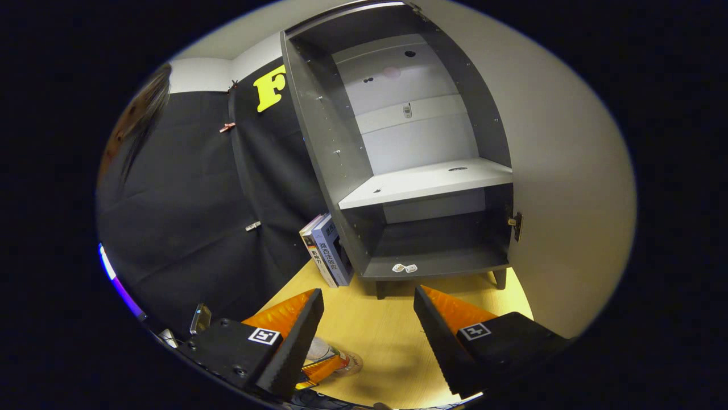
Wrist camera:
**Is point (x=277, y=151) further back in the scene than point (x=457, y=154)? (Y/N)**
Y

**Depth reading at point (x=482, y=203)?**
roughly 504 millimeters

**Depth reading at point (x=236, y=225)?**
roughly 845 millimeters

**Find the distance between point (x=479, y=162) and the camera.**
roughly 364 millimeters

**Which is closer: point (x=266, y=295), point (x=223, y=205)?**
point (x=223, y=205)

**Compute the norm of the vector from point (x=266, y=295) to point (x=277, y=151).**
roughly 992 millimeters

